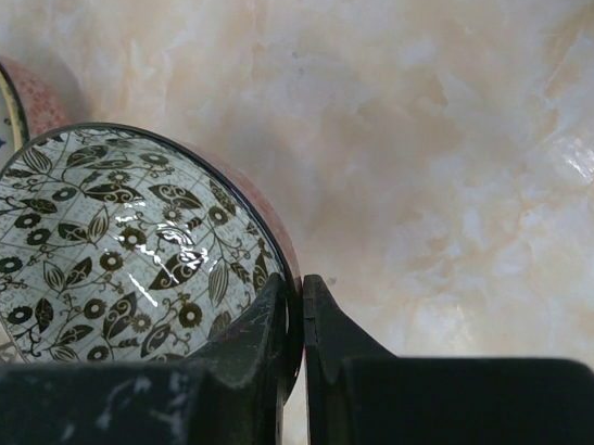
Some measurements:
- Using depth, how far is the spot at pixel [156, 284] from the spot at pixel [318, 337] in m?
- 0.109 m
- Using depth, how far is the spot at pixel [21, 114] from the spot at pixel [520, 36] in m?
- 0.235 m
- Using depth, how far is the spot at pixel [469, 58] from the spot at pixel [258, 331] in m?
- 0.148 m
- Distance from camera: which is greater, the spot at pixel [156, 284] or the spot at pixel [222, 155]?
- the spot at pixel [222, 155]
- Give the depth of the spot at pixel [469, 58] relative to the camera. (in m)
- 0.175 m
